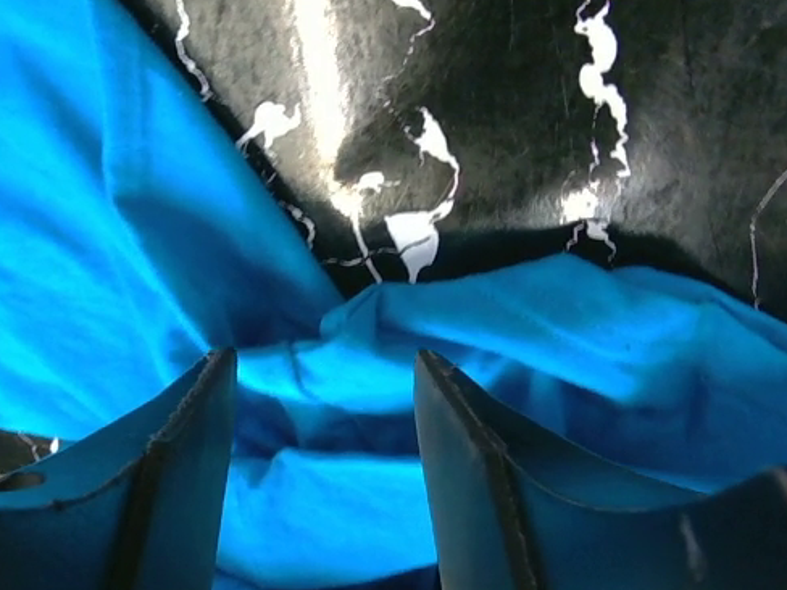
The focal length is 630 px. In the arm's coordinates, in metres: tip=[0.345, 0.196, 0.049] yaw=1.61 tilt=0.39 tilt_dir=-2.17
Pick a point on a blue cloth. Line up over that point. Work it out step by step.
Blue cloth: pixel (39, 224)
Going straight down, the gripper lands at: (345, 314)
Error right in the picture ~ -0.109 m
Error up in the picture ~ -0.003 m
Picture right, in the arm's axes = (cos(yaw), sin(yaw)) = (cos(1.61), sin(1.61)) = (-0.039, 0.999)
Picture up, in the arm's axes = (-sin(yaw), cos(yaw)) = (-0.999, -0.039)
Move = error right * picture right + error up * picture up = -0.109 * (-0.039, 0.999) + (-0.003) * (-0.999, -0.039) = (0.007, -0.109) m
New position = tip + move = (0.345, 0.196) + (0.007, -0.109) = (0.352, 0.087) m
Length of the move = sqrt(0.007**2 + (-0.109)**2) = 0.109 m
Lined up already (within 0.02 m)? 0.109 >= 0.02, so no
